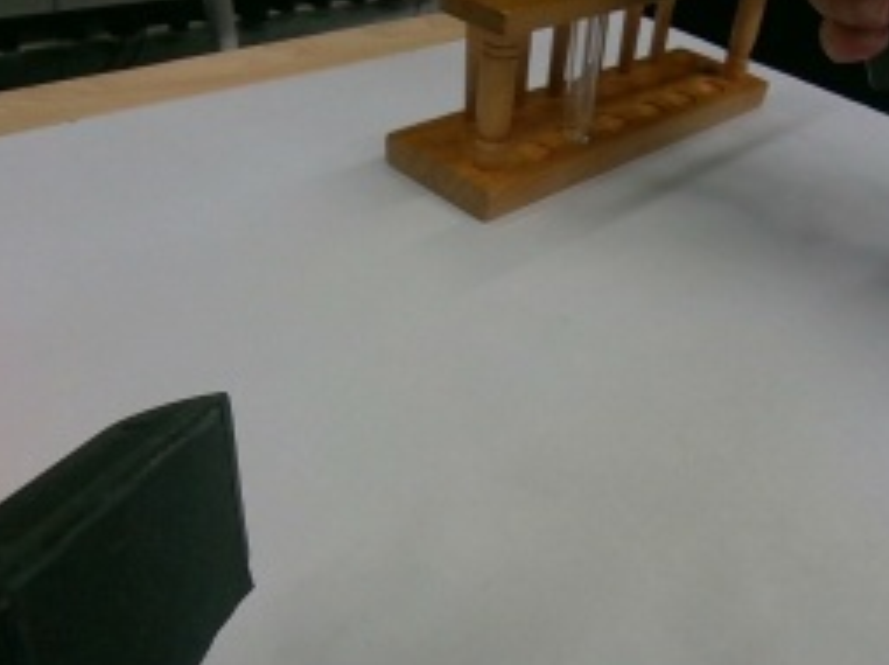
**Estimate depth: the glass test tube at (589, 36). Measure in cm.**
around 33.9 centimeters

